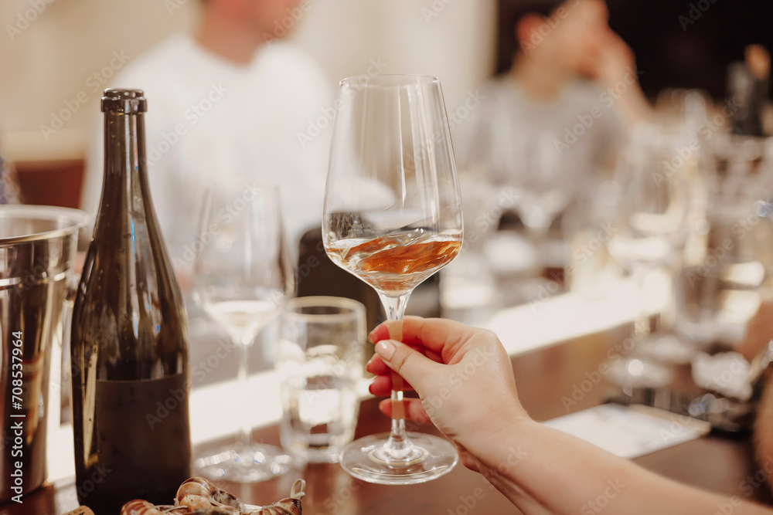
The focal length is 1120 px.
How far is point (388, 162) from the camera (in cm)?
64.0
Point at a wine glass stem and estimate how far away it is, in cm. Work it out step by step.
Position in the image: (397, 381)
Edge pixels: (394, 296), (399, 459)
Span in pixels = sqrt((399 - 394)**2 + (459 - 296)**2) = 163 px
True span ~ 9.9 cm
Distance from the camera = focal length * true span / span in pixels = 1120 * 9.9 / 163 = 68.0 cm
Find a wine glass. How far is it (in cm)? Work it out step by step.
Position in the image: (393, 232)
Edge pixels: (390, 78), (400, 482)
Span in pixels = sqrt((400 - 390)**2 + (482 - 78)**2) = 404 px
True span ~ 23.4 cm
Distance from the camera = focal length * true span / span in pixels = 1120 * 23.4 / 404 = 64.9 cm
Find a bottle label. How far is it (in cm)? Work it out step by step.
Position in the image: (141, 435)
Edge pixels: (131, 497), (150, 380)
Span in pixels = sqrt((150 - 131)**2 + (497 - 380)**2) = 119 px
True span ~ 6.9 cm
Distance from the camera = focal length * true span / span in pixels = 1120 * 6.9 / 119 = 64.9 cm
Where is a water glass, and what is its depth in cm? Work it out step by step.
Position in the image: (320, 375)
Edge pixels: (314, 462), (326, 296)
Span in pixels = sqrt((326 - 314)**2 + (462 - 296)**2) = 166 px
True span ~ 11.3 cm
Distance from the camera = focal length * true span / span in pixels = 1120 * 11.3 / 166 = 76.2 cm
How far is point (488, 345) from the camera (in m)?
0.66
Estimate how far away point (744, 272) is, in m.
0.94
